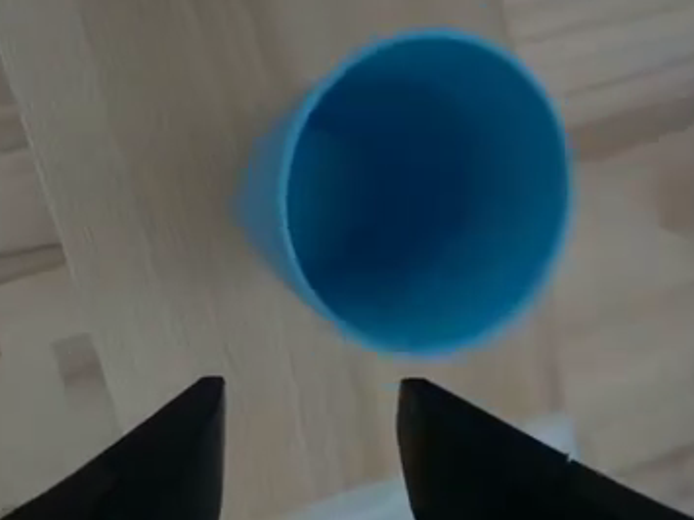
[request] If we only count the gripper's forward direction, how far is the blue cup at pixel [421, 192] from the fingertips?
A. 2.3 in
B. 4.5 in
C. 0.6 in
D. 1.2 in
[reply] B. 4.5 in
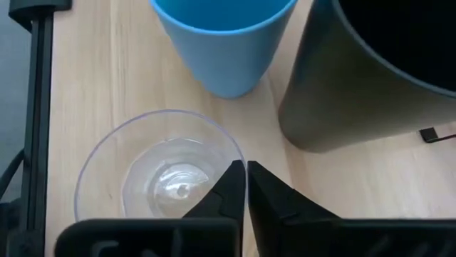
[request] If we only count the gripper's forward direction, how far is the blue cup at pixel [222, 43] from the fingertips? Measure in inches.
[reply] 0.7 in
